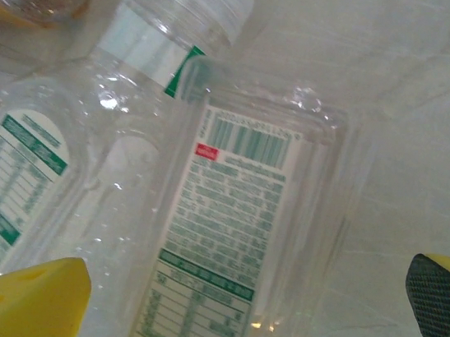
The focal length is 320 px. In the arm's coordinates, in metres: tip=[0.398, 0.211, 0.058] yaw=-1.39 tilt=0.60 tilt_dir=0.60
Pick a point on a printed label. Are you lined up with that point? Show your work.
Printed label: pixel (230, 224)
Spot straight below the gripper: (248, 273)
Offset right in the picture ≈ 0.001 m
Offset up in the picture ≈ 0.016 m
Picture right, in the arm's axes = (cos(yaw), sin(yaw)) = (cos(-1.39), sin(-1.39)) = (0.180, -0.984)
Picture up, in the arm's axes = (-sin(yaw), cos(yaw)) = (0.984, 0.180)
Move = offset right × picture right + offset up × picture up = 0.001 × (0.180, -0.984) + 0.016 × (0.984, 0.180) = (0.016, 0.002) m
Target = tip + move = (0.398, 0.211) + (0.016, 0.002) = (0.414, 0.213) m
Distance to move = √(0.016² + 0.002²) = 0.016 m
Lined up (within 0.02 m)? 0.016 < 0.02, so yes
